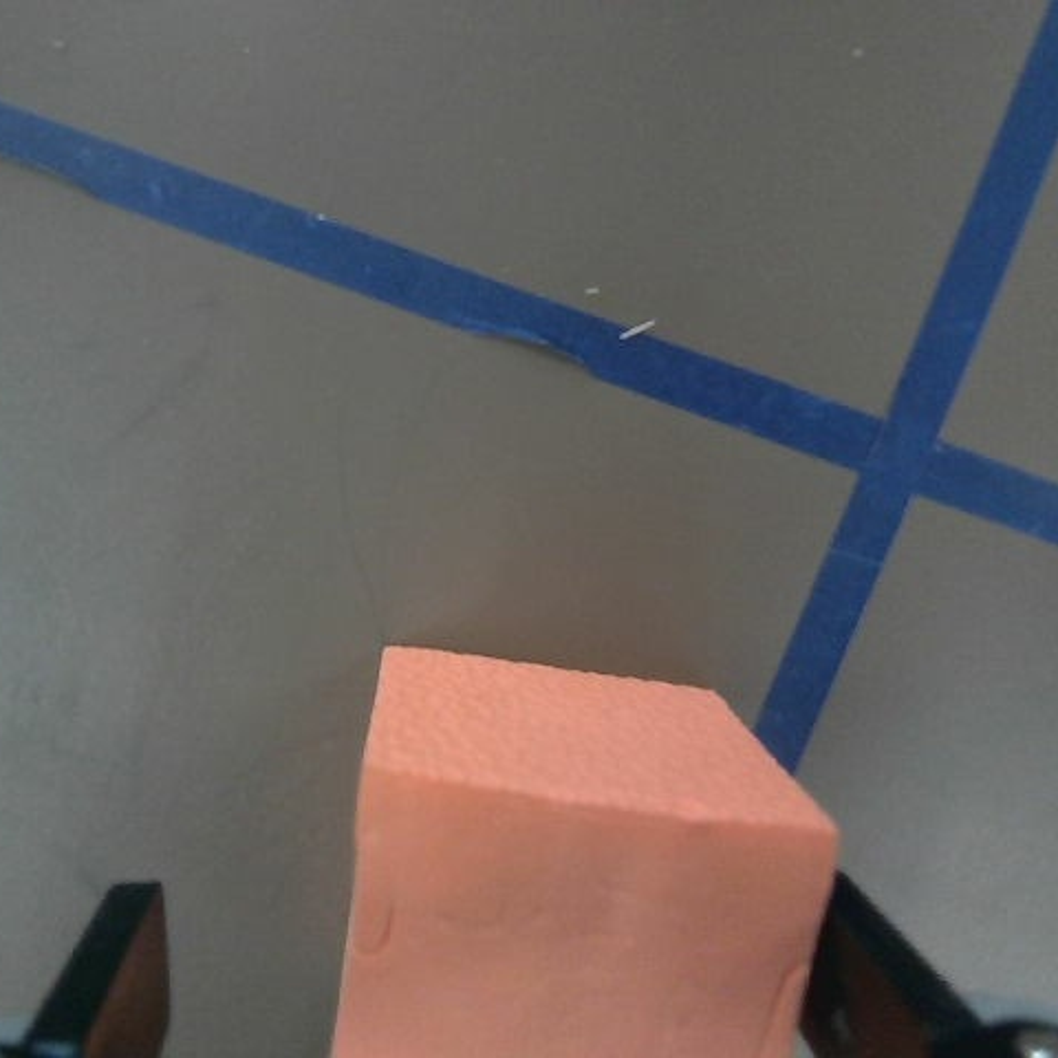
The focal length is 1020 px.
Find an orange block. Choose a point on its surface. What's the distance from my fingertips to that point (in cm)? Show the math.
Where the fingertips would meet: at (471, 901), depth ≈ 16.0 cm
Orange block: at (594, 871), depth ≈ 12.3 cm
Forward = object depth − fingertip depth = 12.3 − 16.0 = -3.7 cm
Right of the fingertips ≈ 1.2 cm
Down from the fingertips ≈ -1.7 cm
Straight-line distance = √(forward² + right² + down²) = √((-3.7)² + 1.2² + (-1.7)²) = 4.2 cm
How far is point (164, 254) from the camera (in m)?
0.176
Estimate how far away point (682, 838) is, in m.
0.122
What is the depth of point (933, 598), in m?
0.178
